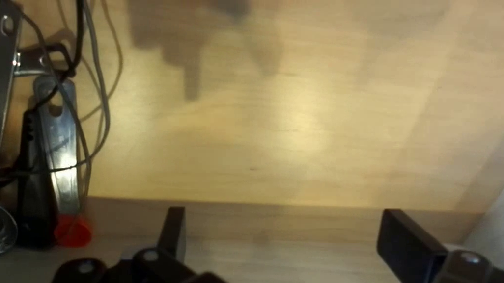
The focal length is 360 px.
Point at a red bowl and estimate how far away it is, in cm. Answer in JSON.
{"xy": [73, 232], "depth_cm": 23.2}
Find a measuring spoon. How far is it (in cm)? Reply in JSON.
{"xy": [61, 147], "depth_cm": 20.4}
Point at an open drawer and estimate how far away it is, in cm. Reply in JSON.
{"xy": [250, 147], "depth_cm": 22.6}
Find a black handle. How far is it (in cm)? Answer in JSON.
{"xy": [35, 196], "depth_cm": 21.2}
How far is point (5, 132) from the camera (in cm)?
19.9
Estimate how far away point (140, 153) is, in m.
0.220
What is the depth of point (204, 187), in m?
0.239
